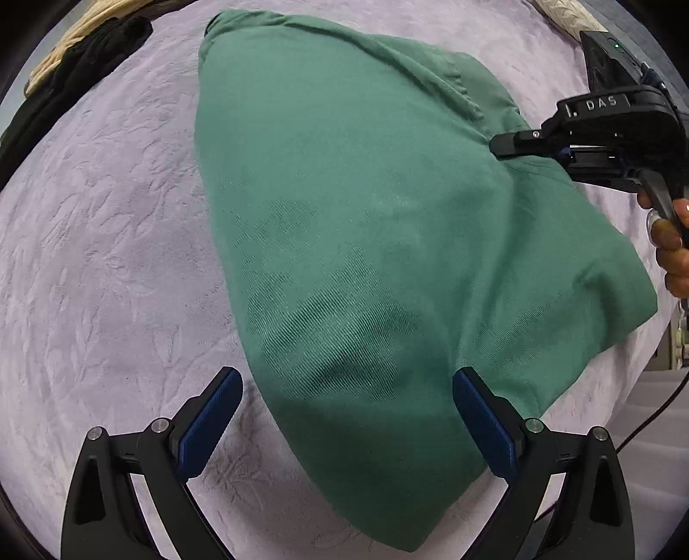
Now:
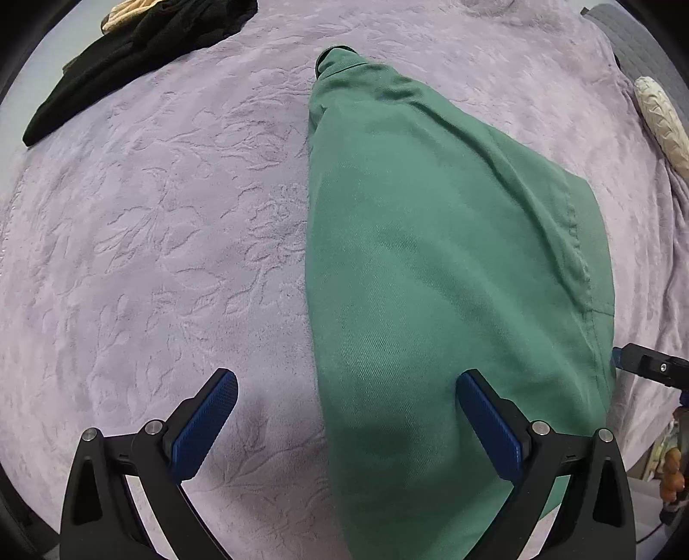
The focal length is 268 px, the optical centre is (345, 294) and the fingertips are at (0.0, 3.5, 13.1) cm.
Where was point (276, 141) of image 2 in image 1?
[169, 106]
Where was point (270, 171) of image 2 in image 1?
[165, 126]
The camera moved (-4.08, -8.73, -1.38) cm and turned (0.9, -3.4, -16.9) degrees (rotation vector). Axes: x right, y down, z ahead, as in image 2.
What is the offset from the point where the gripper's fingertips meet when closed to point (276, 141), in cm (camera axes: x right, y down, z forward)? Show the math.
In image 1: (169, 106)
Lens distortion: too large to triangulate
Depth ≈ 18.6 cm
Right of the camera ≈ -5.6 cm
Down from the camera ≈ -12.3 cm
From the fingertips = (right, down, depth) - fingertips = (-5.6, -12.3, 18.6) - (0.0, 3.5, 13.1) = (-5.6, -15.8, 5.5) cm
Between the fingers? no
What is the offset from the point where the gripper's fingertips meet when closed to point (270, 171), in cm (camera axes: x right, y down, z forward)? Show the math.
In image 1: (165, 126)
Lens distortion: too large to triangulate
Depth ≈ 18.2 cm
Right of the camera ≈ -5.7 cm
Down from the camera ≈ -9.3 cm
From the fingertips = (right, down, depth) - fingertips = (-5.7, -9.3, 18.2) - (0.0, 3.5, 13.1) = (-5.7, -12.8, 5.1) cm
Between the fingers? no
